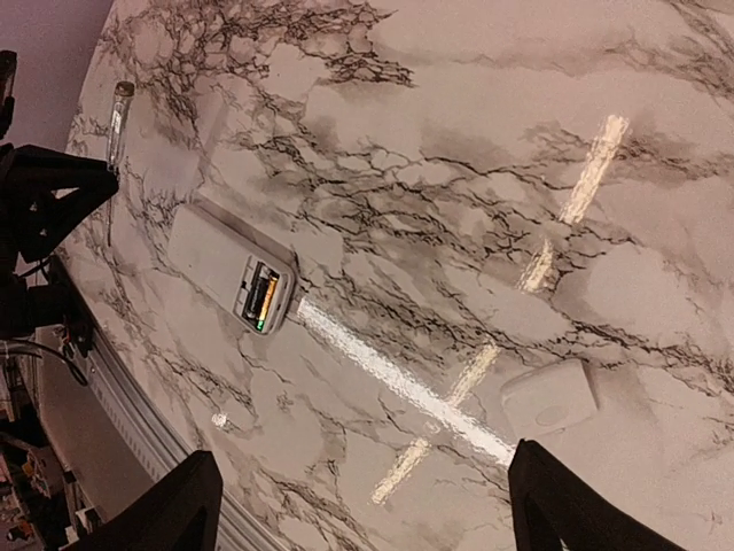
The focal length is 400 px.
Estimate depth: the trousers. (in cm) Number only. not visible
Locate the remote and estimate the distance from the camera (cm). (x=223, y=266), 28.0 cm
